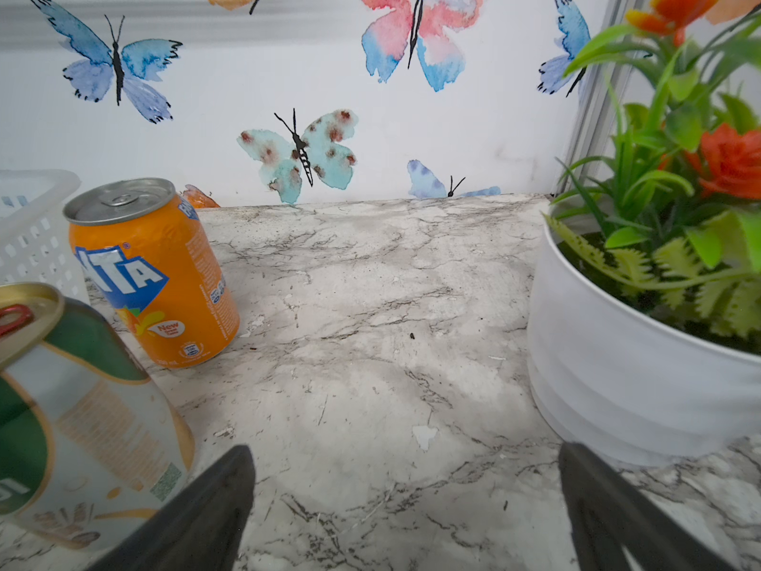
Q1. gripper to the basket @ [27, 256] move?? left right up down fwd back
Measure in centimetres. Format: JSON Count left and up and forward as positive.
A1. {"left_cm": 23.8, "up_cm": 1.2, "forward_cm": 12.4}

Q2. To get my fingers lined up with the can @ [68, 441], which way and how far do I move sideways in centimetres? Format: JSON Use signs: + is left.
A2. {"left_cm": 12.4}

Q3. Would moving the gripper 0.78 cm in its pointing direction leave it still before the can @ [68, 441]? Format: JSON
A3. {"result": true}

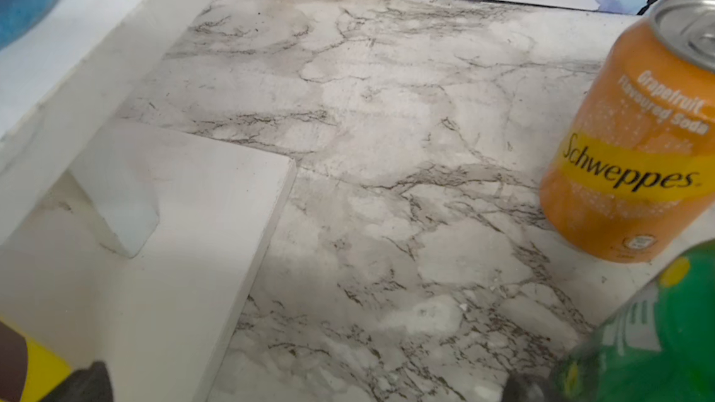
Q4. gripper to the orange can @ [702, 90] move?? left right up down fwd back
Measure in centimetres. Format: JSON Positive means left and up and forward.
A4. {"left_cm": -14.2, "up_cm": 3.9, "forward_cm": 8.1}

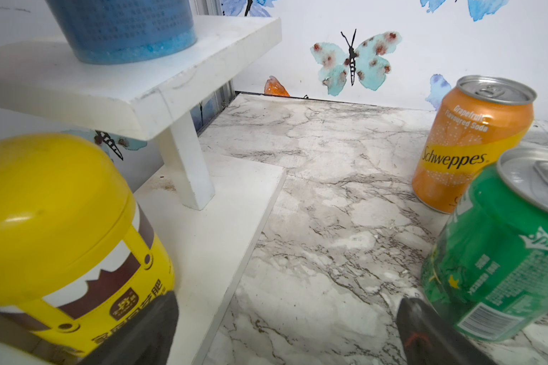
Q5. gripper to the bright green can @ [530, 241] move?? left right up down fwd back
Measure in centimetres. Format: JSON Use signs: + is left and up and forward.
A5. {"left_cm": -11.2, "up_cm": 1.2, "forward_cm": 2.2}

